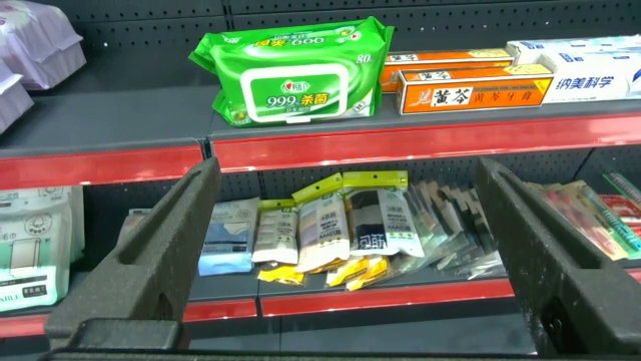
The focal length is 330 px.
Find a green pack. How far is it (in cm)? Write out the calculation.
Position in the image: (291, 77)
Edges: (290, 27), (299, 122)
Span in the image = √((299 - 290)² + (122 - 27)²) = 95 px
Physical span ≈ 10.5 cm
Distance = focal length · physical span / span in the image = 330 · 10.5 / 95 = 36.5 cm
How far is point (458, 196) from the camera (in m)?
0.827
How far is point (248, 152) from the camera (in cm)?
39.8
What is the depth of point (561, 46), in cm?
44.7
